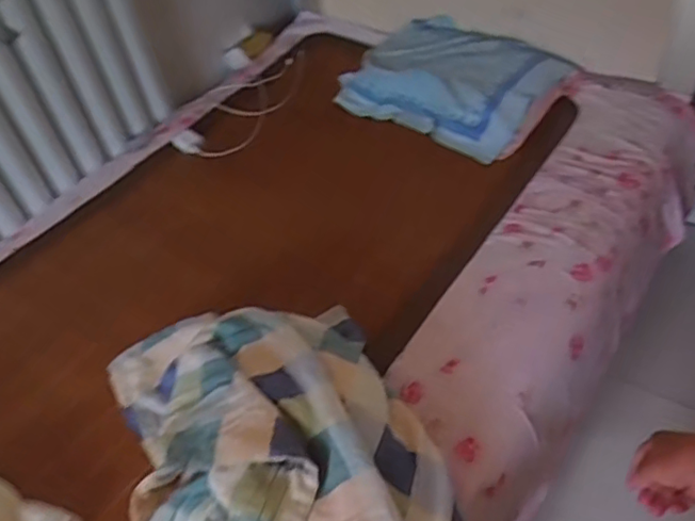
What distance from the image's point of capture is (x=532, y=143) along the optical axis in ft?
4.72

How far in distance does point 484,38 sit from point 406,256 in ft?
2.30

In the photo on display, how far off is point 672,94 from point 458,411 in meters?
0.93

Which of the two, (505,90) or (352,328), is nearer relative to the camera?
(352,328)

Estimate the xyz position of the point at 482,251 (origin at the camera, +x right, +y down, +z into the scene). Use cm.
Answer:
(26.5, -1.6, 122.4)

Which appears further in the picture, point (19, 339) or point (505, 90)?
point (505, 90)

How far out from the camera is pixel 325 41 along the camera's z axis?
1899 mm

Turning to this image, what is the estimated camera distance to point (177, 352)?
43.19 inches

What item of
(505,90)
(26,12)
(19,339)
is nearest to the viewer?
(19,339)

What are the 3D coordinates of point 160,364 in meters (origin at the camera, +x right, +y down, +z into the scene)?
(-0.318, 0.179, 1.105)

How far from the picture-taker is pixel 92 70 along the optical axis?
155.1 cm

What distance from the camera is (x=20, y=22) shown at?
139.2 cm

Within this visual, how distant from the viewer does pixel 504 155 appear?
57.14 inches

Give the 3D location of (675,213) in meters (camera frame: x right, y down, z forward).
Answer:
(0.743, -0.106, 1.388)

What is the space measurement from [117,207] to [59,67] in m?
0.36

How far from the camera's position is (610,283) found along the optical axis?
1194 millimetres

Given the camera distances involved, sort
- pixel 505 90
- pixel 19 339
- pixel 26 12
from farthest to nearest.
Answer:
pixel 505 90 → pixel 26 12 → pixel 19 339

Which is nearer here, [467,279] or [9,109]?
[467,279]

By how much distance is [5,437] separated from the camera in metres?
1.10

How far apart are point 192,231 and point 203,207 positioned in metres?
0.06

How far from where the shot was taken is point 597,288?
1172 mm

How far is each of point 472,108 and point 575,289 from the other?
579 millimetres

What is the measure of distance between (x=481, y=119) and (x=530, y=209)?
0.31 meters
